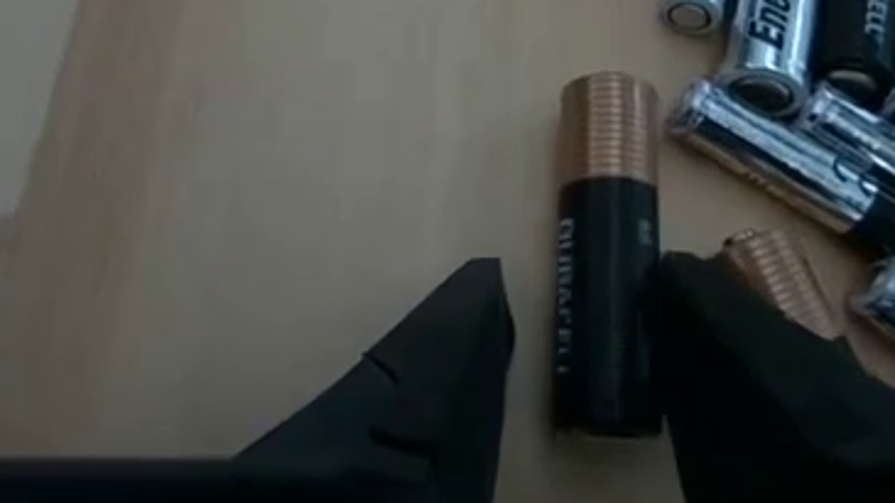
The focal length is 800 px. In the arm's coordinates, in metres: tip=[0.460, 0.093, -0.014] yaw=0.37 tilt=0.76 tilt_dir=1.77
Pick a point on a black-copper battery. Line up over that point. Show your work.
Black-copper battery: at (859, 18)
Where the gripper would land: (563, 289)
Error right in the picture ~ 0.046 m
Error up in the picture ~ 0.040 m
Picture right, in the arm's axes = (cos(yaw), sin(yaw)) = (cos(0.37), sin(0.37)) = (0.932, 0.362)
Picture up, in the arm's axes = (-sin(yaw), cos(yaw)) = (-0.362, 0.932)
Move = error right * picture right + error up * picture up = 0.046 * (0.932, 0.362) + 0.040 * (-0.362, 0.932) = (0.028, 0.054) m
Goal = tip + move = (0.460, 0.093) + (0.028, 0.054) = (0.488, 0.147) m
Distance to move = sqrt(0.028**2 + 0.054**2) = 0.061 m
Lined up before the move (within 0.02 m)? 0.061 >= 0.02, so no
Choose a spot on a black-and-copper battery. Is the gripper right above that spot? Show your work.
Black-and-copper battery: at (609, 133)
Where the gripper would land: (563, 289)
Error right in the picture ~ 0.005 m
Error up in the picture ~ 0.019 m
Picture right, in the arm's axes = (cos(yaw), sin(yaw)) = (cos(0.37), sin(0.37)) = (0.932, 0.362)
Picture up, in the arm's axes = (-sin(yaw), cos(yaw)) = (-0.362, 0.932)
Move = error right * picture right + error up * picture up = 0.005 * (0.932, 0.362) + 0.019 * (-0.362, 0.932) = (-0.002, 0.020) m
Goal = tip + move = (0.460, 0.093) + (-0.002, 0.020) = (0.458, 0.113) m
Distance to move = sqrt((-0.002)**2 + 0.020**2) = 0.02010 m
Lined up (within 0.02 m)? 0.02010 >= 0.02, so no
